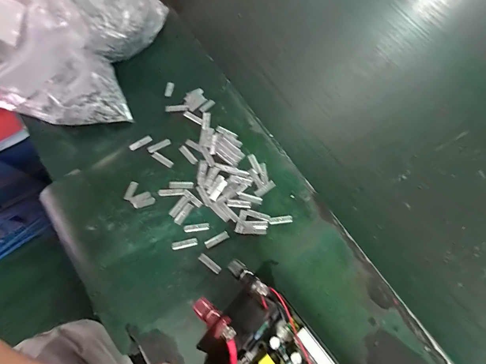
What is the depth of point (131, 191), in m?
0.356
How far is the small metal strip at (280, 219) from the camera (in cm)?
35.5
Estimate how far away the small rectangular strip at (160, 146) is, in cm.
38.3
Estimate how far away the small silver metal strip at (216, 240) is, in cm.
34.4
